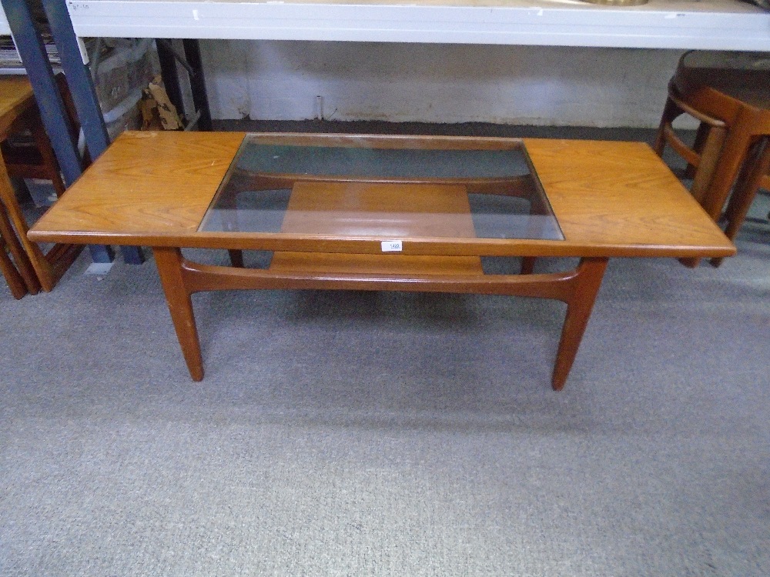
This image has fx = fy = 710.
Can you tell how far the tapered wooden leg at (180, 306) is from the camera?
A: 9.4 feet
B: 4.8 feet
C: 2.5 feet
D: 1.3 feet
B: 4.8 feet
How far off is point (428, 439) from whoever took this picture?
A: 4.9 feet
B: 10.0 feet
A: 4.9 feet
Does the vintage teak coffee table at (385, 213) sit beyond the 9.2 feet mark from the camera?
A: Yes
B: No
B: No
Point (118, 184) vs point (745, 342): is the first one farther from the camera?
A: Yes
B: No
B: No
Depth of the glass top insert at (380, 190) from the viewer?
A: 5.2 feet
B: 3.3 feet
A: 5.2 feet
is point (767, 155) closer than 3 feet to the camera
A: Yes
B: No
B: No
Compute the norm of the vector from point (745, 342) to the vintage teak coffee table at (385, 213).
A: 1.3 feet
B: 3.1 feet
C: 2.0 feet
B: 3.1 feet
